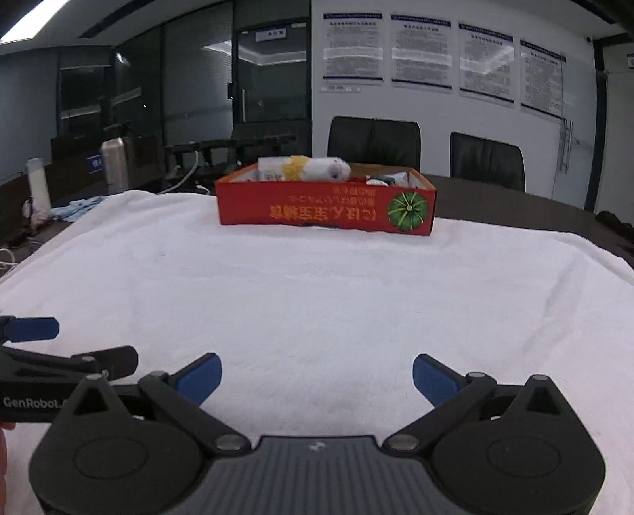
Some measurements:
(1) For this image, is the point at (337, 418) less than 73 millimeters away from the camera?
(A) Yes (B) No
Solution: (B) No
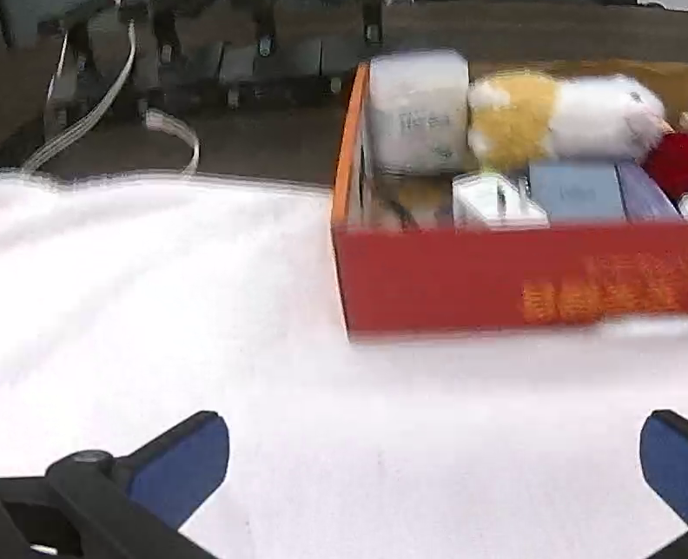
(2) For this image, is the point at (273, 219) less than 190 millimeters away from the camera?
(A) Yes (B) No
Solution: (B) No
